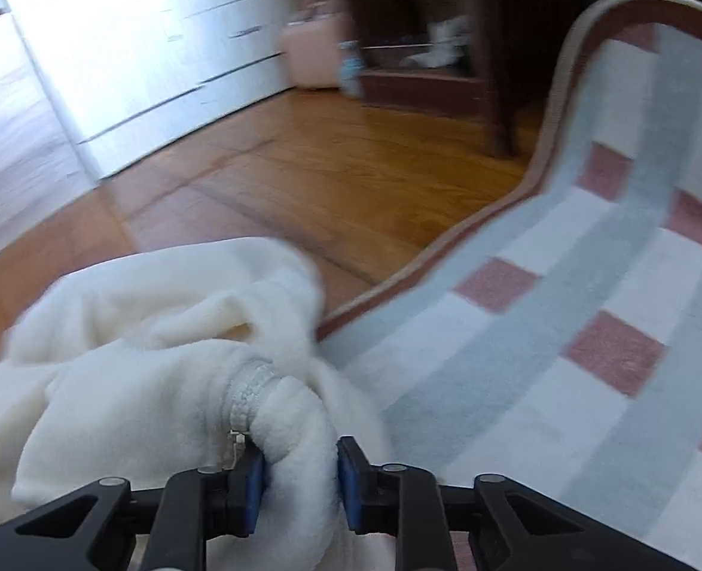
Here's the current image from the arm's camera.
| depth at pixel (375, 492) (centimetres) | 9.2 |
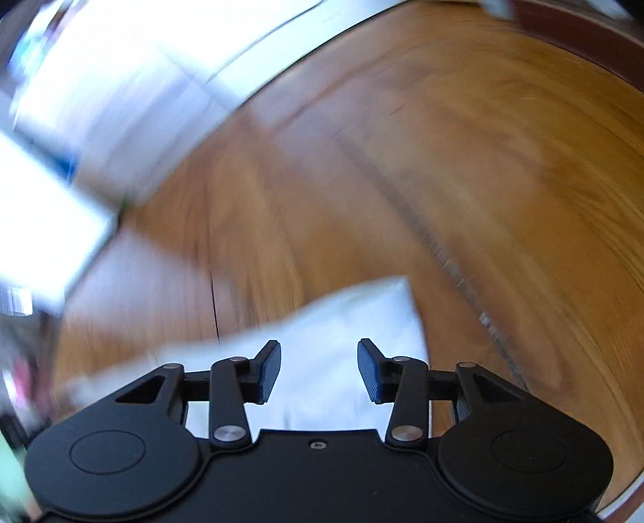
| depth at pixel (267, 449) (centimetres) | 5.2 |
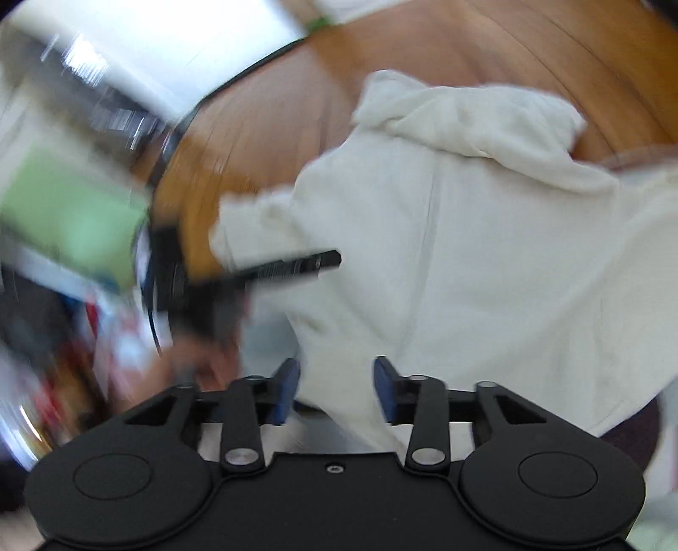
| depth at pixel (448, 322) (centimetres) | 28.8 |
